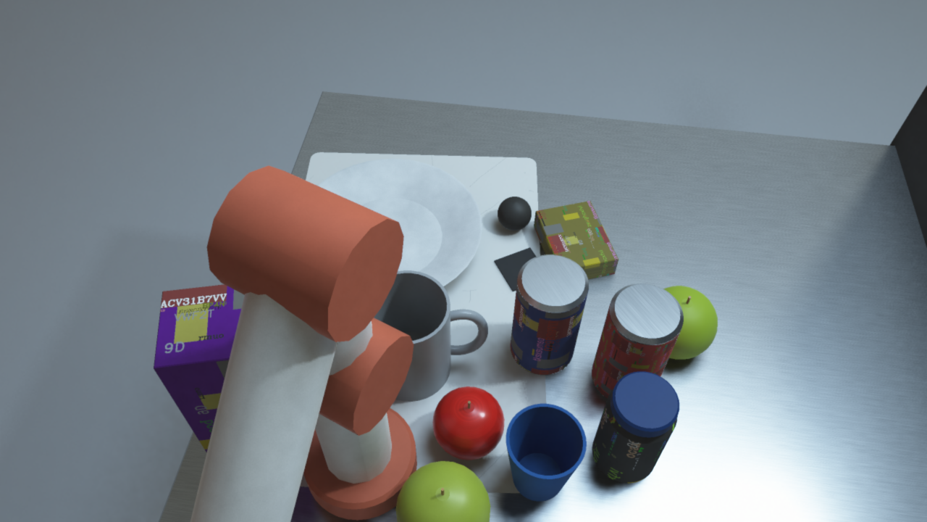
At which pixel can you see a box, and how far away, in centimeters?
(576, 238), 84.6 centimeters

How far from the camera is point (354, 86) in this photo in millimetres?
2046

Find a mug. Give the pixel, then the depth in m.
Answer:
(418, 319), 0.776 m

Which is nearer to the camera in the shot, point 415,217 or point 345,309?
point 345,309

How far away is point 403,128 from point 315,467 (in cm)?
48.5

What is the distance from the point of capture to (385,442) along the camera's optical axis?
64.4 centimetres

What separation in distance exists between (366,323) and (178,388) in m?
0.202

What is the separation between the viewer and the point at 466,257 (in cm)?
83.6

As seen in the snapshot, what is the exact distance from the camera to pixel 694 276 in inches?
33.49

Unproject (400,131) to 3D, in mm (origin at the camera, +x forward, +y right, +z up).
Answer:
(993, -82, 170)

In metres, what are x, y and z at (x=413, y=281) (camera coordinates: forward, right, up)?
(0.725, -0.048, -0.020)

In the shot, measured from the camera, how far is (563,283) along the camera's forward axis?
27.20 inches

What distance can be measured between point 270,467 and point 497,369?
1.180 feet

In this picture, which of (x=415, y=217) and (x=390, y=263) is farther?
(x=415, y=217)

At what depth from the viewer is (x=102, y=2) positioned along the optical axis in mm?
2276

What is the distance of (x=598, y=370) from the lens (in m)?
0.739

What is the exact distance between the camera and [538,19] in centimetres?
223.9

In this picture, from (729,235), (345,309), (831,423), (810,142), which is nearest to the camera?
(345,309)

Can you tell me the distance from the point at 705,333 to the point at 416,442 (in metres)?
0.299
